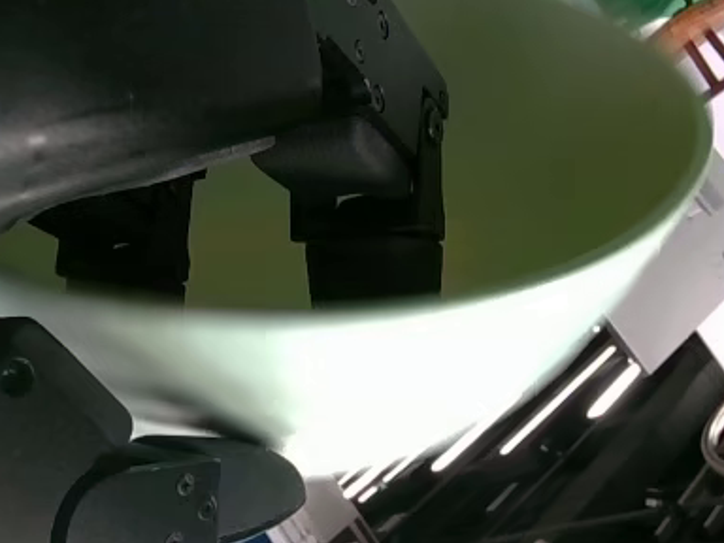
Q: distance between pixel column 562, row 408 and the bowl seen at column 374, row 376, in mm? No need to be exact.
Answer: Around 6702 mm, point to point.
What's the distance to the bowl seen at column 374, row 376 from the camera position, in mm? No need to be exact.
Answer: About 120 mm.
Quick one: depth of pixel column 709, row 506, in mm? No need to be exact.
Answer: I'd say 4689 mm.
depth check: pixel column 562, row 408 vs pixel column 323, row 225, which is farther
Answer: The farther one is pixel column 562, row 408.
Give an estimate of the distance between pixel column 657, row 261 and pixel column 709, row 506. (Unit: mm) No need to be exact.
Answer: Straight line: 4131 mm.
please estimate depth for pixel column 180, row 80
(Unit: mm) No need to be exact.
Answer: It's 70 mm away.
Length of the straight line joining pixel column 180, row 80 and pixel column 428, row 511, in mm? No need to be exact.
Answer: Roughly 7033 mm in a straight line.
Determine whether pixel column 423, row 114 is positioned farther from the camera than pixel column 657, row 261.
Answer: no
